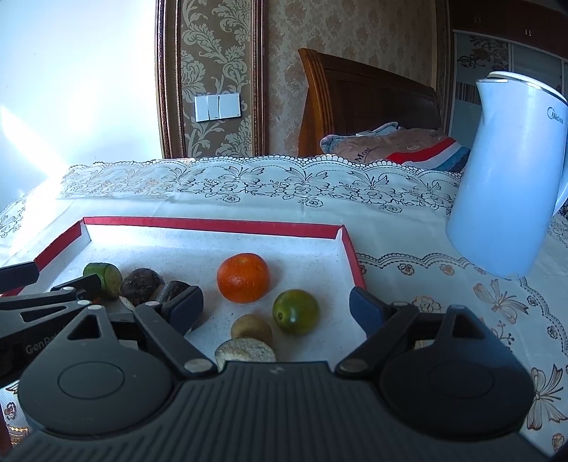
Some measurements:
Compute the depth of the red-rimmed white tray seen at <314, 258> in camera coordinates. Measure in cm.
about 26.9 cm
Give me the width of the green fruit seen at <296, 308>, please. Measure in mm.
about 33 mm
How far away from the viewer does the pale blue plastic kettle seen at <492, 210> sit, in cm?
about 23.1 cm
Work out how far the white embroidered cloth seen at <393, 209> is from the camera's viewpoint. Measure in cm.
about 37.6 cm
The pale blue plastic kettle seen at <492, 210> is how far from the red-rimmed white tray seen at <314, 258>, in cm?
about 22.1 cm
